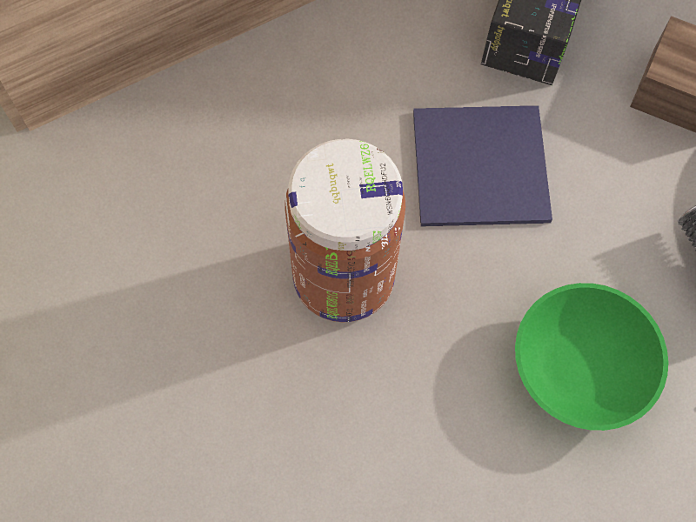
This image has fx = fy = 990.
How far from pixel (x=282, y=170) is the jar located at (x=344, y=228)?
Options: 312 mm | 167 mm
167 mm
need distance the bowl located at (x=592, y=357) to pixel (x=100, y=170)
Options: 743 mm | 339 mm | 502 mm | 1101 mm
339 mm
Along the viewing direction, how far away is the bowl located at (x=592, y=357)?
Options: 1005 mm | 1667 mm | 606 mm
606 mm
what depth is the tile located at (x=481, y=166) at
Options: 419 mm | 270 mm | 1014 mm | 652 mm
652 mm
